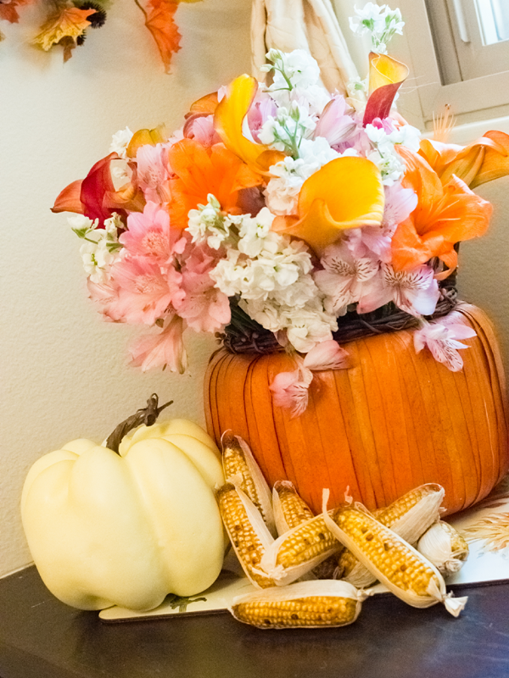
- measured depth of the yellow calla lily near [336, 202]: 0.731 m
- the orange lily near [436, 217] → the spot at [321, 480] length: 0.229 m
- the pale yellow gourd near [126, 518] to the corn husk near [402, 554] straight line: 0.218 m
- 3D dist the spot at [125, 86] to the yellow calla lily near [336, 202]: 0.432 m
